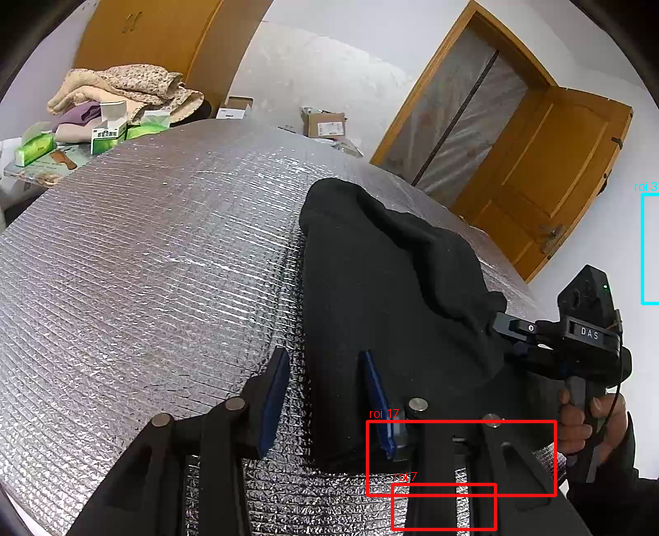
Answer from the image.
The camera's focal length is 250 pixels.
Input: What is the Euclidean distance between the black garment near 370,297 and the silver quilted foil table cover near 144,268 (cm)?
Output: Approx. 13.9 cm
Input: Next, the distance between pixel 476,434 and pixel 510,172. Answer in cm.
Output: Approx. 182.0 cm
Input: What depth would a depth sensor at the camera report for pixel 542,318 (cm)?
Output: Approx. 45.3 cm
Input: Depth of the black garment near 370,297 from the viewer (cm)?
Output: Approx. 14.6 cm
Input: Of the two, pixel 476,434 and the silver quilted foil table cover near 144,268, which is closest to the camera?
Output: Pixel 476,434
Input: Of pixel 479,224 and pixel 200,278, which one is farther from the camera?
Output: Pixel 479,224
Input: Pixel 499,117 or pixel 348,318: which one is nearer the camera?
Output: Pixel 348,318
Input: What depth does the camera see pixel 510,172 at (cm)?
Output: Approx. 120.4 cm
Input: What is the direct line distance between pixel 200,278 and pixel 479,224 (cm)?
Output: Approx. 174.0 cm
